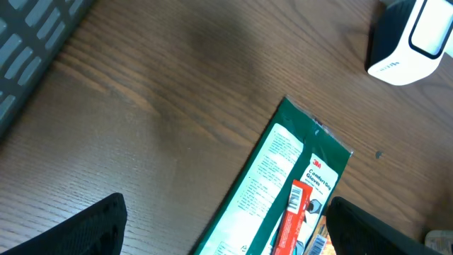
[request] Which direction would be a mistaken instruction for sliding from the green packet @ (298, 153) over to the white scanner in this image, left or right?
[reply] left
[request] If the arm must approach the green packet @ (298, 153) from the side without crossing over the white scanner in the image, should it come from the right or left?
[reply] left
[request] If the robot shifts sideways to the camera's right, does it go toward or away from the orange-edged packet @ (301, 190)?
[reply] toward
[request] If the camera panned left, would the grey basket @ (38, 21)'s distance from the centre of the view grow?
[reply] no
